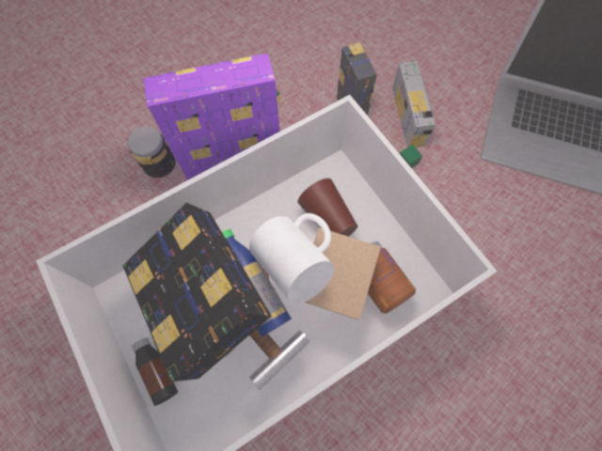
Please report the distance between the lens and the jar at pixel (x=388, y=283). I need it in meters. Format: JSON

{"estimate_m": 0.737}

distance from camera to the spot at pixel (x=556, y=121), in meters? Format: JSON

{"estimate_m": 0.941}

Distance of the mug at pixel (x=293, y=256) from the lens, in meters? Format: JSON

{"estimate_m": 0.609}

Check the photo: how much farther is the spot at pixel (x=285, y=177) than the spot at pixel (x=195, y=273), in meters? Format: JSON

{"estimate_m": 0.265}

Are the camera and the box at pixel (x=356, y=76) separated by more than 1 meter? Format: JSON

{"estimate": false}

